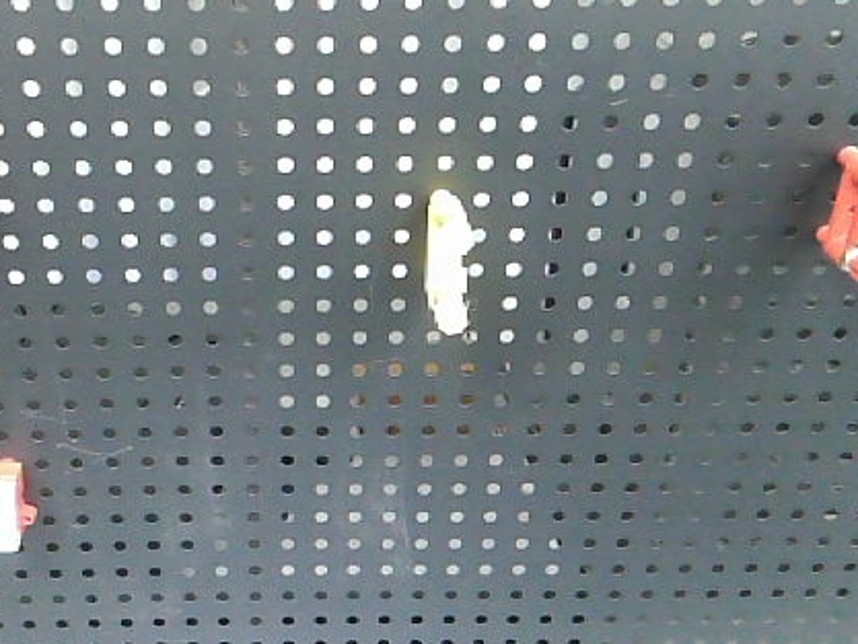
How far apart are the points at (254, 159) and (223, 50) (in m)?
0.044
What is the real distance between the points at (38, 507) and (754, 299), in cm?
33.0
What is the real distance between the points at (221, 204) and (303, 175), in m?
0.035
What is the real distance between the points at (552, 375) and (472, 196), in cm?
9.3
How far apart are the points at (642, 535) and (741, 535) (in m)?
0.046
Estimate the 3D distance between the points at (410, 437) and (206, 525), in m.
0.106
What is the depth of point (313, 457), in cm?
45.9
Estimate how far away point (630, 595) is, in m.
0.497
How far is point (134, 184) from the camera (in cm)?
39.8
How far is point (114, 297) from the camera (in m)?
0.420
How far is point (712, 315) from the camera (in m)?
0.434
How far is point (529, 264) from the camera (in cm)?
41.7
